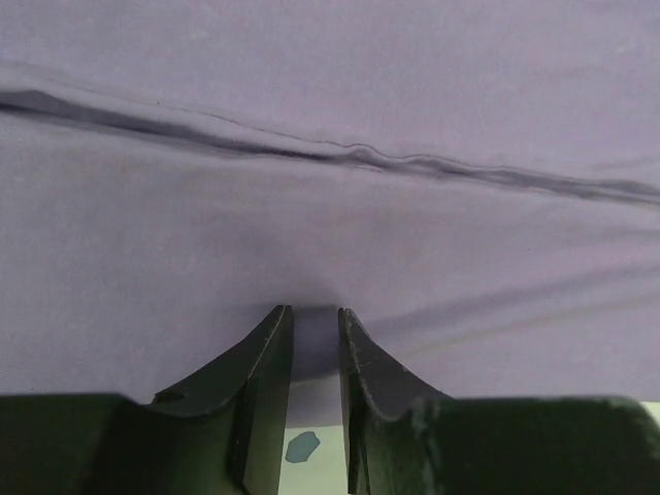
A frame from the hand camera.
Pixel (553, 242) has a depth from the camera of 17.4 cm.
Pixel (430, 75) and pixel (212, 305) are 12.1 cm apart.
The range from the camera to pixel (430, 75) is 15.1 cm.
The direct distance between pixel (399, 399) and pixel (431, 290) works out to 10.5 cm.
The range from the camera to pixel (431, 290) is 17.2 cm.
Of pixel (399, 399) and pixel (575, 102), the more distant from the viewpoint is pixel (575, 102).
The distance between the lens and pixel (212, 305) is 15.5 cm.
